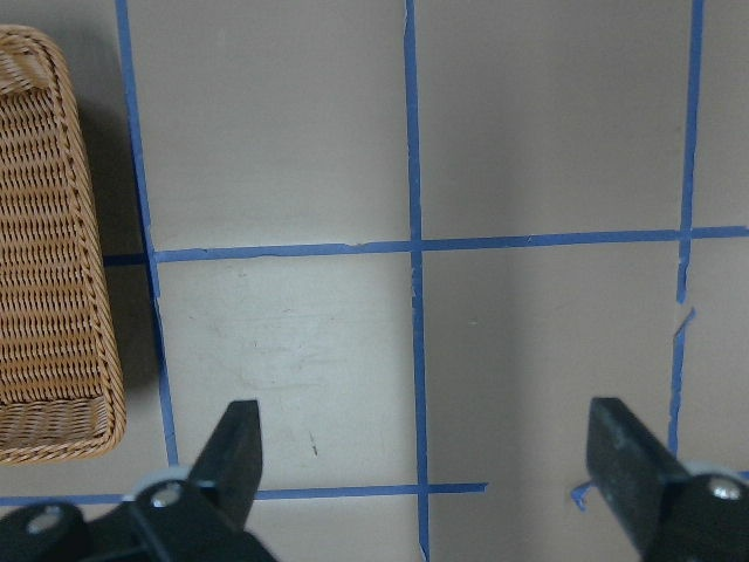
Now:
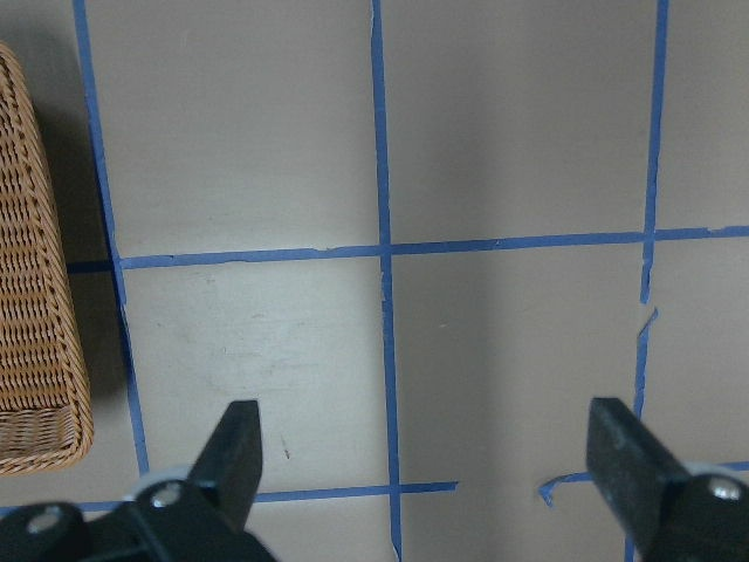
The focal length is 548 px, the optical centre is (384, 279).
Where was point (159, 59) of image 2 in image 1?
[197, 56]
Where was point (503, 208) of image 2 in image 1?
[535, 205]
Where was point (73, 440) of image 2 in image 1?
[106, 429]
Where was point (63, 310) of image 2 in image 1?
[100, 300]
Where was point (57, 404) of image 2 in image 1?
[91, 395]
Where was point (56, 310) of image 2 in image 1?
[93, 299]
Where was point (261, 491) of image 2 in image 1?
[288, 487]
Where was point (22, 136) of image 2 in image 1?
[65, 128]
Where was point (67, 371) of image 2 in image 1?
[102, 360]
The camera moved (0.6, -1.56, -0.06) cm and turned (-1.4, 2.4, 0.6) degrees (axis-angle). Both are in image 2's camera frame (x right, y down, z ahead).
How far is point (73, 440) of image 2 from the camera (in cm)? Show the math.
In image 1: (106, 429)
Lens distortion: small
Corrected for the turn = (106, 429) rotated by (1.4, -2.4, -0.6) degrees = (80, 421)
Parallax in y = 421 − 440 = -19 px
Pixels from centre = 421 − 279 = 142 px
Depth = (focal length × move down − pixels from centre × move ahead) ÷ parallax = (548 × (-1.56) − 142 × (-0.06)) ÷ (-19) = (-854.88 − (-8.52)) ÷ (-19) = -846.36 ÷ (-19) = 44.5 cm
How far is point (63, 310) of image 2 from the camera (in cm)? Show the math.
In image 1: (100, 300)
Lens distortion: small
Corrected for the turn = (100, 300) rotated by (1.4, -2.4, -0.6) degrees = (71, 290)
Parallax in y = 290 − 310 = -20 px
Pixels from centre = 290 − 279 = 11 px
Depth = (focal length × move down − pixels from centre × move ahead) ÷ parallax = (548 × (-1.56) − 11 × (-0.06)) ÷ (-20) = (-854.88 − (-0.66)) ÷ (-20) = -854.22 ÷ (-20) = 42.7 cm
